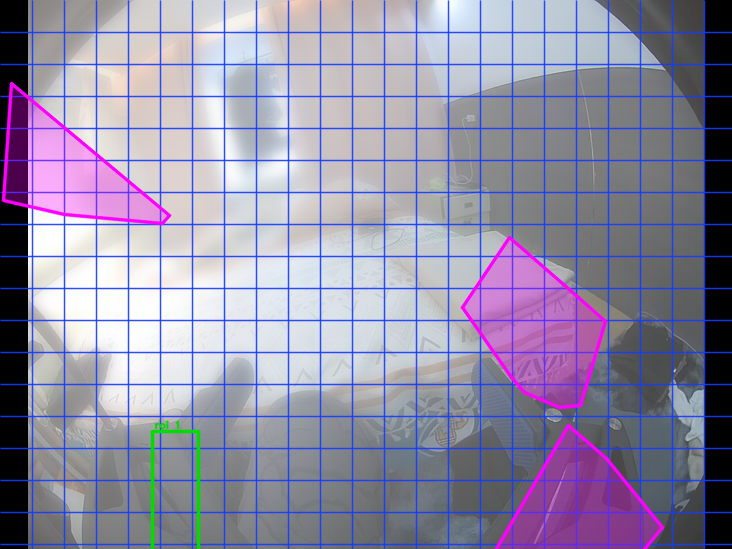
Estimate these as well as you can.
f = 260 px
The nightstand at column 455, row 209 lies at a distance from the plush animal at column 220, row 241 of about 1.57 m.
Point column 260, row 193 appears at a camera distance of 1.79 m.
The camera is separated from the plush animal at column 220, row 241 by 1.37 m.
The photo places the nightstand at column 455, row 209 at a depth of 1.79 m.
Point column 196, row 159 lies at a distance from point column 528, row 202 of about 2.19 m.
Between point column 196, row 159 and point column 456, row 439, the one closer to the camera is point column 456, row 439.
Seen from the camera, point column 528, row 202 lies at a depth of 1.34 m.
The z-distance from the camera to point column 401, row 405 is 0.40 m.
